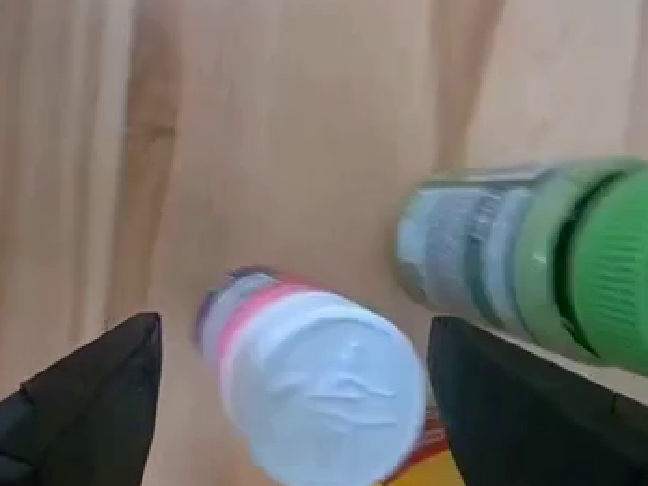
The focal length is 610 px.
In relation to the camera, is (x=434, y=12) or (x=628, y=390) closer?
(x=434, y=12)

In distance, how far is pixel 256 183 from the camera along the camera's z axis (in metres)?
0.201

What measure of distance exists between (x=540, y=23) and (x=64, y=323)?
0.199 meters

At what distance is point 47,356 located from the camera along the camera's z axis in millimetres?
185

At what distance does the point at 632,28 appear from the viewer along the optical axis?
0.800 ft

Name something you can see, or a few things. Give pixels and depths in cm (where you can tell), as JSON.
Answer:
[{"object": "green-capped bottle", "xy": [639, 274], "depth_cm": 11.6}, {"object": "pink band", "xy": [259, 302]}]

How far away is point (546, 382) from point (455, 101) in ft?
0.516

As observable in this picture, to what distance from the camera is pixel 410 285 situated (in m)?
0.209

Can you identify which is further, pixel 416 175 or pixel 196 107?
pixel 416 175

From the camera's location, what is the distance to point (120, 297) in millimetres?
191

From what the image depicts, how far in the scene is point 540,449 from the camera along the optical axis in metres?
0.076

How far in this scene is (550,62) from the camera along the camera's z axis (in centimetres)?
23.3

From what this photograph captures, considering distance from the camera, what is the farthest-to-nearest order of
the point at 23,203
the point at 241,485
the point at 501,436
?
1. the point at 241,485
2. the point at 23,203
3. the point at 501,436

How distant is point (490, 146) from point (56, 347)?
0.548ft

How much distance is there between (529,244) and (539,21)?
0.124m

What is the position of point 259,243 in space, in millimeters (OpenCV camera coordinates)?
(-22, 0, 204)

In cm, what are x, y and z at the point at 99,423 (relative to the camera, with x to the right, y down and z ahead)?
(-2.7, 2.2, 7.0)

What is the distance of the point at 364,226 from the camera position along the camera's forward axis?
215 mm
